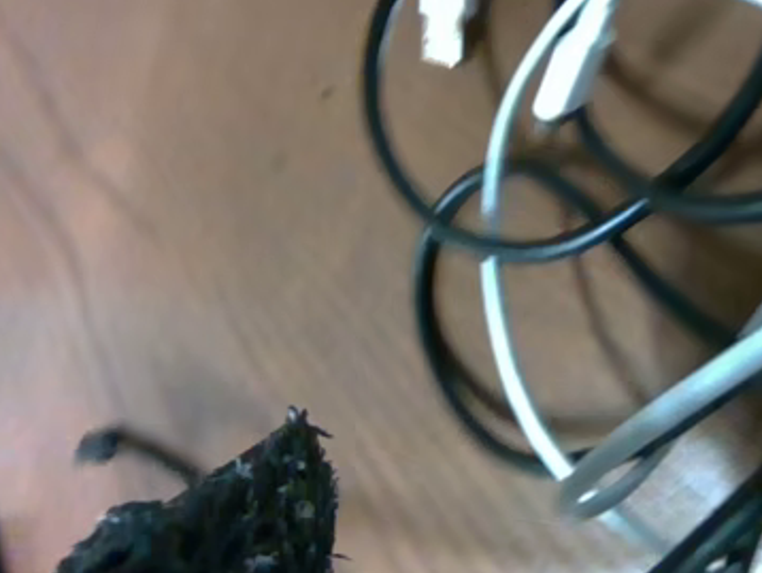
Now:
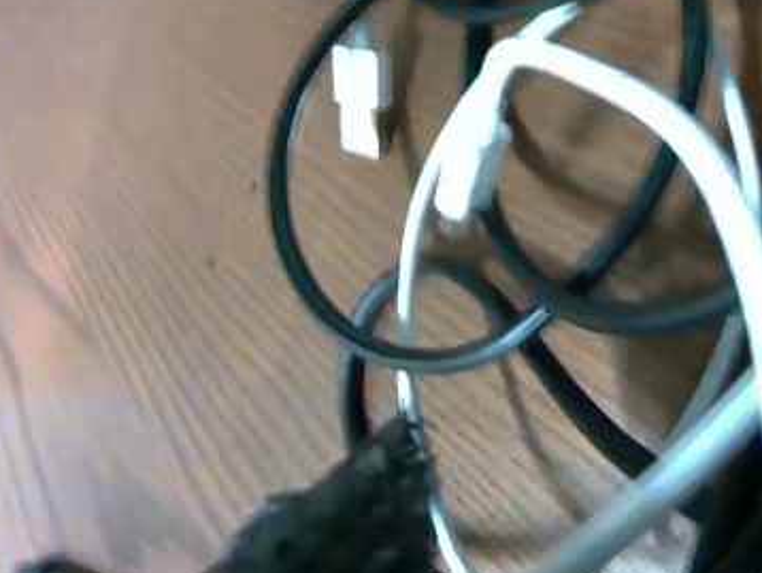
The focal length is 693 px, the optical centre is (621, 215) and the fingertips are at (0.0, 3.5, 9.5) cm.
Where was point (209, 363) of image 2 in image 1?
[277, 257]
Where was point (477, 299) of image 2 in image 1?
[560, 200]
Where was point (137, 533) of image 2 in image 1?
[201, 412]
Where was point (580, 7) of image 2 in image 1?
out of view
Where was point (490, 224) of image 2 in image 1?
[582, 125]
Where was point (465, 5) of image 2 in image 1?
out of view
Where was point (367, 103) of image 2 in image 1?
[453, 12]
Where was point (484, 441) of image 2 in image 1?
[555, 335]
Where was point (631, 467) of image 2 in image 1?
[717, 344]
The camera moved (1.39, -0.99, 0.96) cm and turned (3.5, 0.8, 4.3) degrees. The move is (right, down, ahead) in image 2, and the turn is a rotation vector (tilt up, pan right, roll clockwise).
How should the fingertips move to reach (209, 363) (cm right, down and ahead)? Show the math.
Match in image 1: (277, 257)
Lens distortion: small
Corrected for the turn = (277, 257) rotated by (-3.5, -0.8, -4.3) degrees = (268, 327)
Parallax in x = 268 - 209 = 59 px
Pixels from centre = 268 - 621 = -353 px
Depth = (focal length * move right - pixels from centre * move ahead) / parallax = (693 * 1.39 - (-353) * 0.96) / 59 = (963.27 - (-338.88)) / 59 = 1302.15 / 59 = 22.1 cm
Right of the camera = (x - centre x) * depth / focal length = (209 - 621) * 22.1 / 693 = -13.1 cm
Down from the camera = (y - centre y) * depth / focal length = (363 - 215) * 22.1 / 693 = 4.7 cm
Offset = (right, down, depth) - fingertips = (-13.1, 4.7, 22.1) - (0.0, 3.5, 9.5) = (-13.1, 1.2, 12.6) cm
If I closed now, would that point be between the fingertips? no
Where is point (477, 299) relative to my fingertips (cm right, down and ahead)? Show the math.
Match in image 1: (560, 200)
Lens distortion: small
Corrected for the turn = (560, 200) rotated by (-3.5, -0.8, -4.3) degrees = (551, 247)
Parallax in x = 551 - 477 = 74 px
Pixels from centre = 551 - 621 = -70 px
Depth = (focal length * move right - pixels from centre * move ahead) / parallax = (693 * 1.39 - (-70) * 0.96) / 74 = (963.27 - (-67.2)) / 74 = 1030.47 / 74 = 13.9 cm
Right of the camera = (x - centre x) * depth / focal length = (477 - 621) * 13.9 / 693 = -2.9 cm
Down from the camera = (y - centre y) * depth / focal length = (299 - 215) * 13.9 / 693 = 1.7 cm
Offset = (right, down, depth) - fingertips = (-2.9, 1.7, 13.9) - (0.0, 3.5, 9.5) = (-2.9, -1.8, 4.4) cm
If I closed now, would that point be between the fingertips? no
